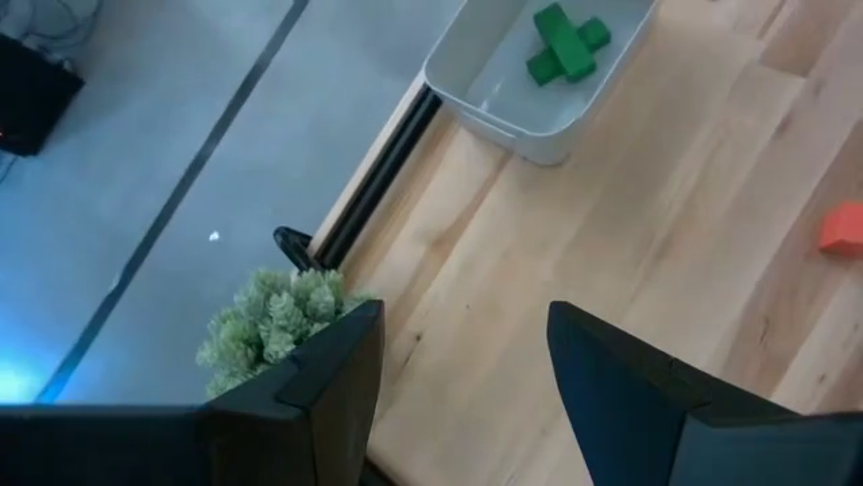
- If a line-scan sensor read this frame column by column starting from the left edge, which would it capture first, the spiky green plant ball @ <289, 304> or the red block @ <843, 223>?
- The spiky green plant ball
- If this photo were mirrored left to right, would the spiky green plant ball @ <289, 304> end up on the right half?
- Yes
